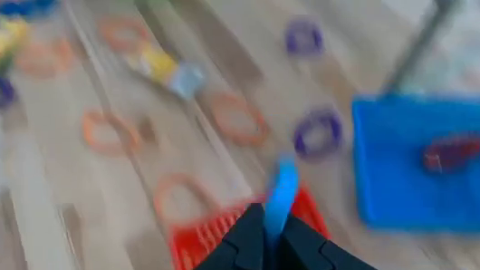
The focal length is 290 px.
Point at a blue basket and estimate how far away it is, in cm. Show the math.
Position in the image: (466, 200)
Opposite edges: (439, 99), (439, 230)
Apparent size = 230 - 99 = 131 px
Actual size ≈ 11.3 cm
Distance from the camera = focal length * actual size / apparent size = 290 * 11.3 / 131 = 25.0 cm
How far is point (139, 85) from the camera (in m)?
0.356
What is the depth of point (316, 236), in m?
0.076
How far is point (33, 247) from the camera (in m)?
0.281
